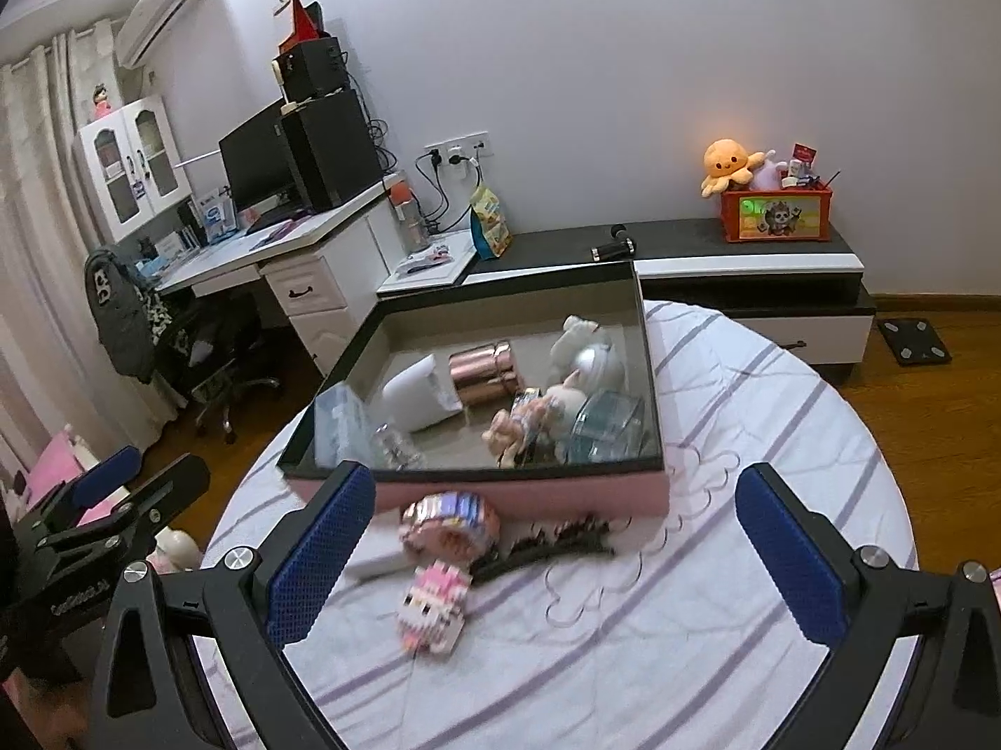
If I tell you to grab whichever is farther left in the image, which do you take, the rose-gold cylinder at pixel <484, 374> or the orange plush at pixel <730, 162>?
The rose-gold cylinder.

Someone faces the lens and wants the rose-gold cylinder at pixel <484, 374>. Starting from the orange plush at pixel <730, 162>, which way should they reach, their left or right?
Right.

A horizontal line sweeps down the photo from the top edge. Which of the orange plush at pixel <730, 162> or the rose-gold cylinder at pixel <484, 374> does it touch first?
The orange plush.

